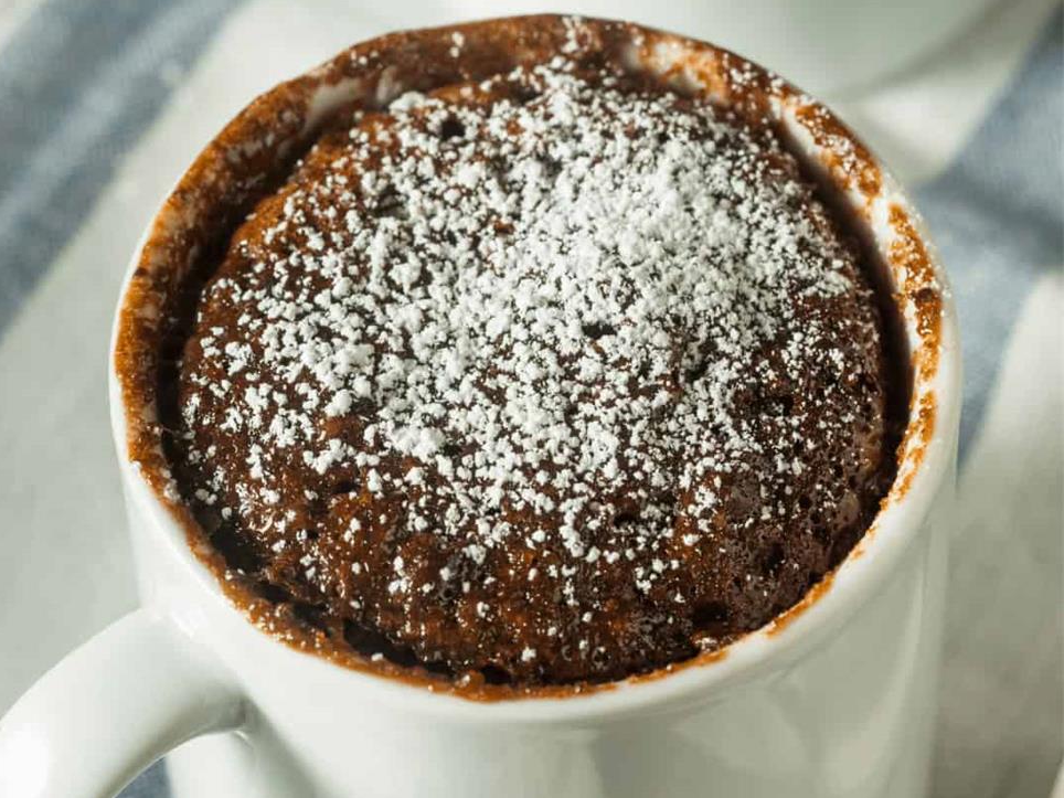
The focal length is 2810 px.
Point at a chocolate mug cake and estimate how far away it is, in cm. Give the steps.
Position in the image: (529, 369)
Edges: (124, 363), (898, 346)
Apparent size = √((898 - 124)² + (363 - 346)²) = 774 px
Real size ≈ 7.6 cm
Depth = focal length × real size / apparent size = 2810 × 7.6 / 774 = 27.6 cm
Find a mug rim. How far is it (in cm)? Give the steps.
Position in the image: (913, 319)
Edges: (114, 396), (960, 361)
Apparent size = √((960 - 114)² + (396 - 361)²) = 847 px
Real size ≈ 8.3 cm
Depth = focal length × real size / apparent size = 2810 × 8.3 / 847 = 27.5 cm
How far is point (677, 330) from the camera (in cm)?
27.6
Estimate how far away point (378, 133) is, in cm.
29.7
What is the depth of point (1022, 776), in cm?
33.5
